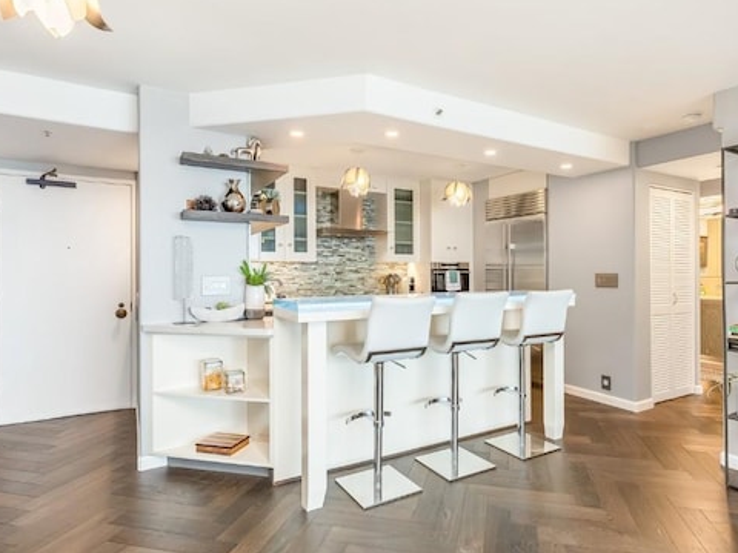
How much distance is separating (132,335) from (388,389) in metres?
2.61

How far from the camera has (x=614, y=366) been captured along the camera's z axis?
414cm

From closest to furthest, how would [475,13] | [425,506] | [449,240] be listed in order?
[475,13]
[425,506]
[449,240]

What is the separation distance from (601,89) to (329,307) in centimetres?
222

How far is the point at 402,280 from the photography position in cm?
581

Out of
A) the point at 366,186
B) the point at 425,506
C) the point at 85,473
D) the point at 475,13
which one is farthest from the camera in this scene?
the point at 366,186

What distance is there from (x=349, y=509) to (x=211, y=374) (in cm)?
120

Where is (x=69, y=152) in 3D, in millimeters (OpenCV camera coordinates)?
(-2263, -943, 3710)

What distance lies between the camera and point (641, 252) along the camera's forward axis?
401 centimetres

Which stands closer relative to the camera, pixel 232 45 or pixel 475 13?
pixel 475 13

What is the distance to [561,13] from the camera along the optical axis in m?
2.08

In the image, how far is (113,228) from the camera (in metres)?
4.33

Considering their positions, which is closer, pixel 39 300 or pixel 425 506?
pixel 425 506

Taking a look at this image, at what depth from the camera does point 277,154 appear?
4.40m

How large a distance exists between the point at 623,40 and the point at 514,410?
2.66 m

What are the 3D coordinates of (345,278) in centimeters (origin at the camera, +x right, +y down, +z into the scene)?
(-27, 2, 551)

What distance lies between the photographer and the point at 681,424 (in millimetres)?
3639

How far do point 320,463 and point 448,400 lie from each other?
954 millimetres

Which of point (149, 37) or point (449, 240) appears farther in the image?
point (449, 240)

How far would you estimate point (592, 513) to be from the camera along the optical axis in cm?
235

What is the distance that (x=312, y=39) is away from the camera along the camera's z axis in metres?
2.40

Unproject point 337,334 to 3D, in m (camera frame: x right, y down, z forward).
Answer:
(-0.19, 0.36, 2.97)

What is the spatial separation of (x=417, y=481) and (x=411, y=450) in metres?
0.45
